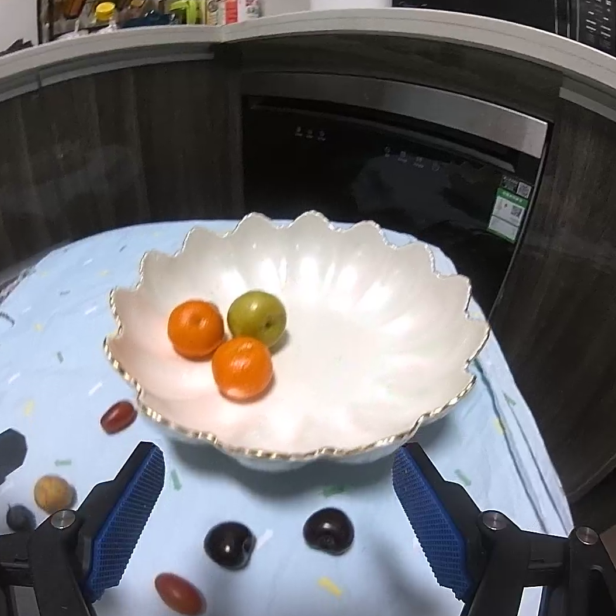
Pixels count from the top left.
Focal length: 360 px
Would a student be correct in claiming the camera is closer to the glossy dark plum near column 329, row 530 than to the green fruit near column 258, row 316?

yes

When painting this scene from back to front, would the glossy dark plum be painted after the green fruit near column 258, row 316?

yes

